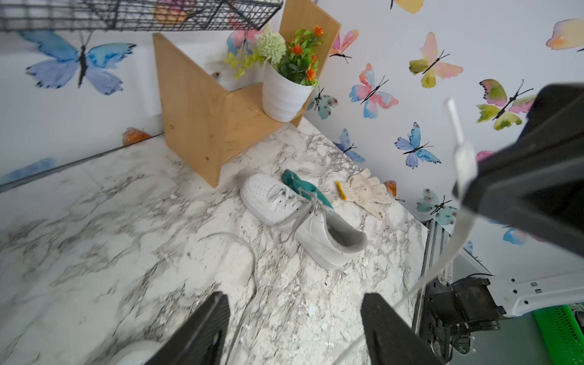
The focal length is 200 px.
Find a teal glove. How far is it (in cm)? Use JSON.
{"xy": [290, 179], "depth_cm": 52.2}
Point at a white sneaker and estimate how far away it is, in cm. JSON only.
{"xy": [333, 242], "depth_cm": 39.3}
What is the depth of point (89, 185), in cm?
36.2
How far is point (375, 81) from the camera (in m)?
0.643
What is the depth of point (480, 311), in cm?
39.5
